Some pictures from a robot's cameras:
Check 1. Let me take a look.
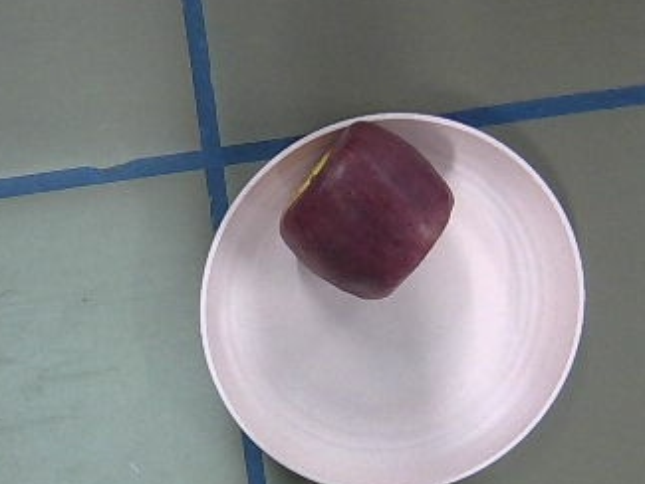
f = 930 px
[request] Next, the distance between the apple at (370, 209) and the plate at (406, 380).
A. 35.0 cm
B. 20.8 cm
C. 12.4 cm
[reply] C.
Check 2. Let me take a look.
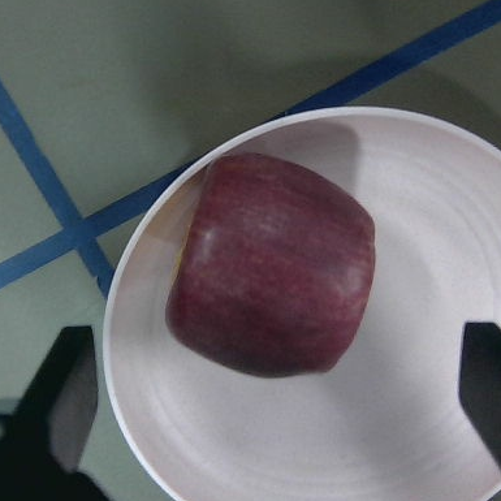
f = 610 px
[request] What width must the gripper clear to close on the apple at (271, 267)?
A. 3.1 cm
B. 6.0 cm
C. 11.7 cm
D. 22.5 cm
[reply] B.
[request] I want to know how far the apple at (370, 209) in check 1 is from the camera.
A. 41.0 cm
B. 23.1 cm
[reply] A.
